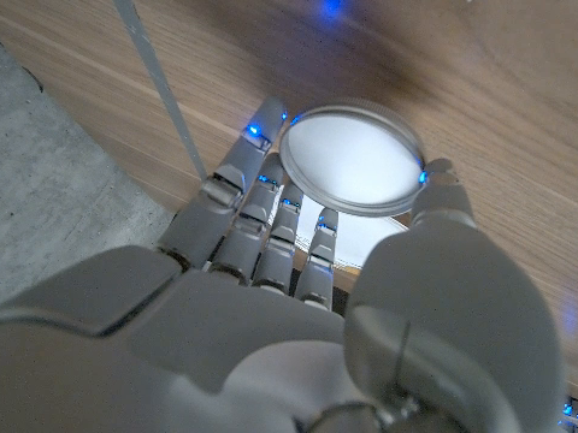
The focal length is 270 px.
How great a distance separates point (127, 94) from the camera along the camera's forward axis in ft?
1.021

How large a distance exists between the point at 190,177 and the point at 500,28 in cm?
42.4

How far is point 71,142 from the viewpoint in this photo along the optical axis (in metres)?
0.480

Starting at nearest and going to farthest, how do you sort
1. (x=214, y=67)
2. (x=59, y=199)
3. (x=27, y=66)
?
1. (x=214, y=67)
2. (x=27, y=66)
3. (x=59, y=199)

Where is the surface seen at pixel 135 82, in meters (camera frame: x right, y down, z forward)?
(-0.147, -0.121, 0.282)

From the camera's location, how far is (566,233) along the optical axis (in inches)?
7.17

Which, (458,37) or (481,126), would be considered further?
(481,126)

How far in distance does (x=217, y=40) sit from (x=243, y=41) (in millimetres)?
22

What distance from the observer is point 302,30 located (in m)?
0.152

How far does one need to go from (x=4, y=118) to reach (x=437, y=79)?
504 mm

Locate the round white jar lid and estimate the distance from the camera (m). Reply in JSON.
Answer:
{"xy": [351, 158], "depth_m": 0.141}

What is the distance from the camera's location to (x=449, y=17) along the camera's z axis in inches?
4.44

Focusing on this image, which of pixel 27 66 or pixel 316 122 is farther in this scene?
pixel 27 66

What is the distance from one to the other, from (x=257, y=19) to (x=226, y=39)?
0.031 m

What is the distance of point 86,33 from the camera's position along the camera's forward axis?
0.251 metres

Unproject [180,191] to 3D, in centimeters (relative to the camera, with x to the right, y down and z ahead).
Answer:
(-21.2, -4.4, 55.8)

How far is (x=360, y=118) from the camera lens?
0.396ft

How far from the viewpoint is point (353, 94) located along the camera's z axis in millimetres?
172
